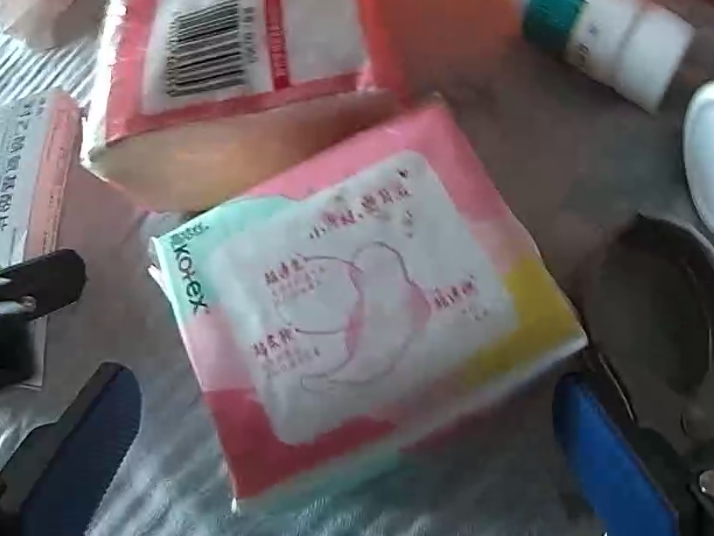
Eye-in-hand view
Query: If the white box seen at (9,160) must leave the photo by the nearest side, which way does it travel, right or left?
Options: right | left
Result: left
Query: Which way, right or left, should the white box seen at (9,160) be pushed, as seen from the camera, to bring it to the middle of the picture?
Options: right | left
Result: right
